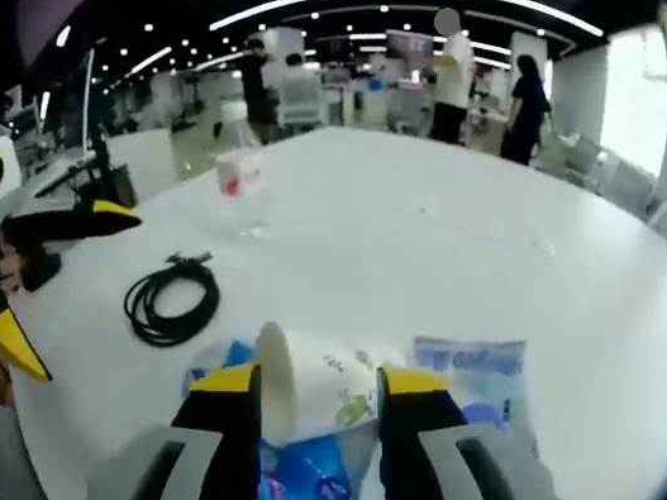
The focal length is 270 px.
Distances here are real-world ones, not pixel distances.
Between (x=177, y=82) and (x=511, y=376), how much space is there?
5550mm

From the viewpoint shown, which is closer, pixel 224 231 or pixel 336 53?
pixel 224 231

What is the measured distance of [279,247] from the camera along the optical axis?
0.33 m

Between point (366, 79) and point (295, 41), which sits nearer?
point (366, 79)

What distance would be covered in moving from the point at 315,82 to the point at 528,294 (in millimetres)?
3045

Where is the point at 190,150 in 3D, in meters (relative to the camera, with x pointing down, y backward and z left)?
(-1.623, -3.657, 2.274)

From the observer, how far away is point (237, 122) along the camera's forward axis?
0.895 feet

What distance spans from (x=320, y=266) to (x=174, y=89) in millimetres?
5329

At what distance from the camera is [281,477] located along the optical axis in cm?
10.8

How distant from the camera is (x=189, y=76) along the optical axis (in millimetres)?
3632

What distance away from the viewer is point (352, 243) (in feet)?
1.10

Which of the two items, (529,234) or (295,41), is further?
(295,41)

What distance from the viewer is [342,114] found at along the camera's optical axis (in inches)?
127.48

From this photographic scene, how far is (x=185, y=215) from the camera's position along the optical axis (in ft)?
1.34

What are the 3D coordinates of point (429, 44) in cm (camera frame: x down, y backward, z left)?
(-239.9, -232.1, -117.7)

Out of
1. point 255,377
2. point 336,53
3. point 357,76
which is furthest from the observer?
point 357,76

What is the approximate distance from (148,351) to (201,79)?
17.106 feet

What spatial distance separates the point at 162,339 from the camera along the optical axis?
20.1 cm

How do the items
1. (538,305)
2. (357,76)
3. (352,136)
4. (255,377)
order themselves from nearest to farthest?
(255,377), (538,305), (352,136), (357,76)

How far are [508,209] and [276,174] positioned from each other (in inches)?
19.00

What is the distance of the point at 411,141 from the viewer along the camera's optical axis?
2.771 ft

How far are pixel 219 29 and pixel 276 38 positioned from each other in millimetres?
1295

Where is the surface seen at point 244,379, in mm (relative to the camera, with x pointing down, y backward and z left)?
(49, -88, 33)
